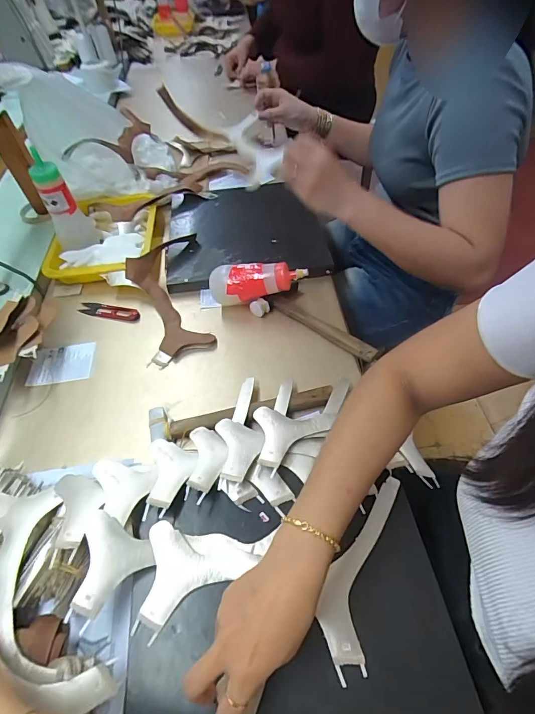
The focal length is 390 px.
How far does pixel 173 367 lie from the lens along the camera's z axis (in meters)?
0.594

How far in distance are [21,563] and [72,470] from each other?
0.372 ft

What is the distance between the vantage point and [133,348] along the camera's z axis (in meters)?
0.619

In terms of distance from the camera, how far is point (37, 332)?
57.7 cm

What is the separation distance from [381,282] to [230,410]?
1.397ft

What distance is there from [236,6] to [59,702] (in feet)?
7.539

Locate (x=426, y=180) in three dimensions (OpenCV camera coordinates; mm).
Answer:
(251, -279, 610)

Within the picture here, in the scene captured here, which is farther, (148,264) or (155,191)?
(155,191)

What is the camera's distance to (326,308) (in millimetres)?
635

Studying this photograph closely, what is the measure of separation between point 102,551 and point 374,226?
20.35 inches

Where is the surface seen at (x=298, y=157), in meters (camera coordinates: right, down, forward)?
(0.041, -0.267, 0.519)

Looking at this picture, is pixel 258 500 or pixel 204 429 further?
pixel 204 429

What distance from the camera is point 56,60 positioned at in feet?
4.705

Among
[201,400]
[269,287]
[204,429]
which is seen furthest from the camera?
[269,287]

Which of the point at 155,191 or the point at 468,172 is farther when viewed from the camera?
the point at 155,191

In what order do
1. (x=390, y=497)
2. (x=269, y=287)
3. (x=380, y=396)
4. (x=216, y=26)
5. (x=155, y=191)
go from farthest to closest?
1. (x=216, y=26)
2. (x=155, y=191)
3. (x=269, y=287)
4. (x=390, y=497)
5. (x=380, y=396)

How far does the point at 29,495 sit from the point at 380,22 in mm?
776

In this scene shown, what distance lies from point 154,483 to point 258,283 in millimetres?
340

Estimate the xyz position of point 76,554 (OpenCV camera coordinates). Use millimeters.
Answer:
(-196, 202, 395)

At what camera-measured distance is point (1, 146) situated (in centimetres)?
72.3

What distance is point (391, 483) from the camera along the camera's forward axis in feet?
1.437

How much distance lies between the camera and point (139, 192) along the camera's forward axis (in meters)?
0.847

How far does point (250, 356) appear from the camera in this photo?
60.2cm
